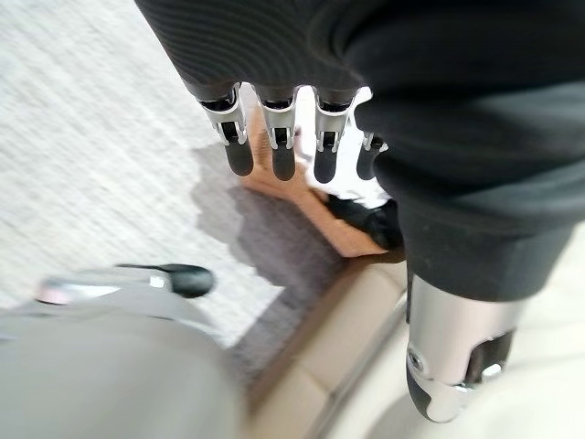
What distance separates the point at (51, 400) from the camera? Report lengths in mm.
About 189 mm.
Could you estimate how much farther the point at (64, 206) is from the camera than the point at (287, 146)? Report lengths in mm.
About 404 mm.
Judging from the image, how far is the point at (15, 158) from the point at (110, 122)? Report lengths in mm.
About 188 mm.
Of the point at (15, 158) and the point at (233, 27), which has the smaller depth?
The point at (233, 27).
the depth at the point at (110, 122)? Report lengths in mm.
About 619 mm.
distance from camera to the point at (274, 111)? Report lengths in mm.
About 151 mm.
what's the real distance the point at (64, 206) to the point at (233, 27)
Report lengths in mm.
About 692 mm.
